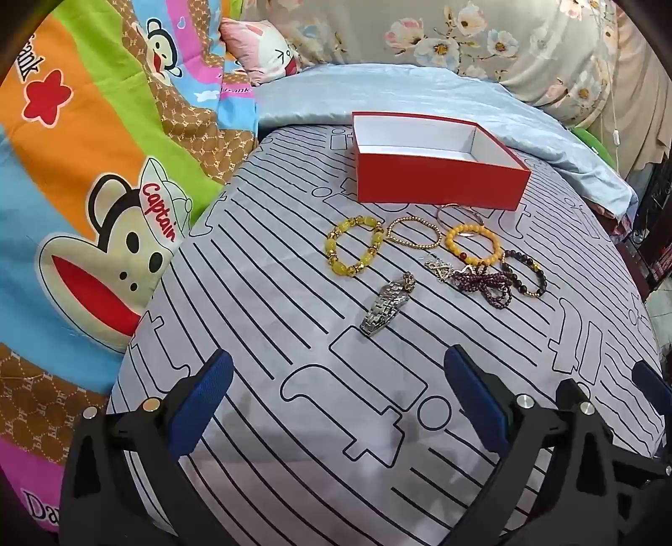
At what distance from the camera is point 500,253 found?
24.0 centimetres

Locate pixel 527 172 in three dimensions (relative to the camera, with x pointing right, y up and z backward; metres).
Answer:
(0.243, 0.127, -0.243)

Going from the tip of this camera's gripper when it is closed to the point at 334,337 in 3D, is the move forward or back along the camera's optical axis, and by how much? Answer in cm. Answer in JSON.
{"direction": "forward", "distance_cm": 6.7}

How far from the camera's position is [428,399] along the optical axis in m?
0.16

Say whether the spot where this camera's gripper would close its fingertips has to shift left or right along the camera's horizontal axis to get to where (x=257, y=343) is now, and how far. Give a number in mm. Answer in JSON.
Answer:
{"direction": "left", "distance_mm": 62}

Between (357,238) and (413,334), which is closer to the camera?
(413,334)

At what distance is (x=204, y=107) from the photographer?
0.41m

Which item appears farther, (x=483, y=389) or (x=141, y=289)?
(x=141, y=289)

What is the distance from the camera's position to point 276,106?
0.51m

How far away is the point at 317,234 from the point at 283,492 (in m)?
0.24

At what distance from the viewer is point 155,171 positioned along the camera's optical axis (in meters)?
0.24

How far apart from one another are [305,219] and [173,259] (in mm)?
165

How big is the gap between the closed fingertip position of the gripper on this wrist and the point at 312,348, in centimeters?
6.8

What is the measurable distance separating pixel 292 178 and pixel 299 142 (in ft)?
0.47

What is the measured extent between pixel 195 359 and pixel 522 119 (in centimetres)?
99.4

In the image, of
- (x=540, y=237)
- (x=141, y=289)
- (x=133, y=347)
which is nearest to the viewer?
(x=133, y=347)

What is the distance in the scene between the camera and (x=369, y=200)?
0.30 meters

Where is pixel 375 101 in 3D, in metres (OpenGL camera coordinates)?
(0.092, 0.404, -0.509)

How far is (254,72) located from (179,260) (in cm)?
88.7

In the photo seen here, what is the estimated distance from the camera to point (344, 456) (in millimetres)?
138

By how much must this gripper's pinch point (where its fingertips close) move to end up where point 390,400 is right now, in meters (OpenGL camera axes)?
(0.038, -0.054, -0.032)

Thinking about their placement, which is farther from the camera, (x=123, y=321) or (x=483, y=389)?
(x=123, y=321)

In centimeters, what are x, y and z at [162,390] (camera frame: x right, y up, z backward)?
(-14.4, -9.7, -16.2)

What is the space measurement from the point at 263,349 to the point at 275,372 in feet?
0.07

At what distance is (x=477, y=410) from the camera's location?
7.5 centimetres

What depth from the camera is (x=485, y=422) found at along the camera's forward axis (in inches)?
2.66

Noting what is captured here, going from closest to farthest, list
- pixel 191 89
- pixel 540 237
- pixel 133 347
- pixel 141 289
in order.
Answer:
1. pixel 133 347
2. pixel 141 289
3. pixel 540 237
4. pixel 191 89
